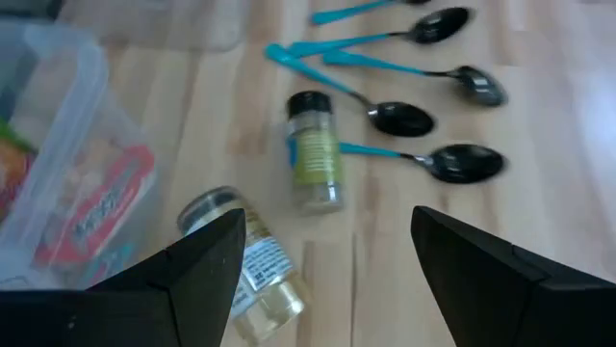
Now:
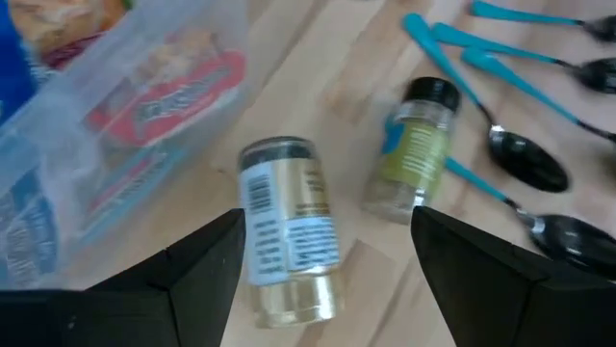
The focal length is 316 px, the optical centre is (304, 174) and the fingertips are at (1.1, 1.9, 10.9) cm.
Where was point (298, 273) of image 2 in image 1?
[261, 290]
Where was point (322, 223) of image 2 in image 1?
[265, 243]
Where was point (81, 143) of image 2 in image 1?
[38, 281]
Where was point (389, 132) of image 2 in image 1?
[290, 147]
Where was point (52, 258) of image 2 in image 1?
out of view
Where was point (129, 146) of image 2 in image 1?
[79, 263]
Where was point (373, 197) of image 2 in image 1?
[299, 203]
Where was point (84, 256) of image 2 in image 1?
out of view
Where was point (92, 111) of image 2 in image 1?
[36, 252]
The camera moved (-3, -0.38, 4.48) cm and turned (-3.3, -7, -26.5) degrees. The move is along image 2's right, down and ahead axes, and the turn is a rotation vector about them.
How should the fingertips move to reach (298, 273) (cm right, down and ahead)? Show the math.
Match in image 1: (261, 290)
Lens distortion: small
With the camera's turn undone = (261, 290) rotated by (3.3, 7, 26.5) degrees = (258, 247)
Parallax in x = 258 - 298 = -40 px
Pixels from centre = 258 - 304 = -46 px
Depth = (focal length · move right - pixels from centre · move ahead) / parallax = (316 · (-3) - (-46) · 4.48) / (-40) = (-948 - (-206.08)) / (-40) = -741.92 / (-40) = 18.5 cm
Right of the camera = (x - centre x) · depth / focal length = (298 - 304) · 18.5 / 316 = -0.4 cm
Down from the camera = (y - centre y) · depth / focal length = (273 - 174) · 18.5 / 316 = 5.8 cm
From the fingertips = (right, down, depth) - fingertips = (-0.4, 5.8, 18.5) - (1.1, 1.9, 10.9) = (-1.5, 3.9, 7.6) cm
Would closing now pinch that exact spot? no
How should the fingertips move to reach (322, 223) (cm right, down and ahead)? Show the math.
Match in image 1: (265, 243)
Lens distortion: small
With the camera's turn undone = (265, 243) rotated by (3.3, 7, 26.5) degrees = (281, 209)
Parallax in x = 281 - 322 = -41 px
Pixels from centre = 281 - 304 = -23 px
Depth = (focal length · move right - pixels from centre · move ahead) / parallax = (316 · (-3) - (-23) · 4.48) / (-41) = (-948 - (-103.04)) / (-41) = -844.96 / (-41) = 20.6 cm
Right of the camera = (x - centre x) · depth / focal length = (322 - 304) · 20.6 / 316 = 1.2 cm
Down from the camera = (y - centre y) · depth / focal length = (223 - 174) · 20.6 / 316 = 3.2 cm
From the fingertips = (right, down, depth) - fingertips = (1.2, 3.2, 20.6) - (1.1, 1.9, 10.9) = (0.1, 1.3, 9.7) cm
Would closing now pinch that exact spot? no
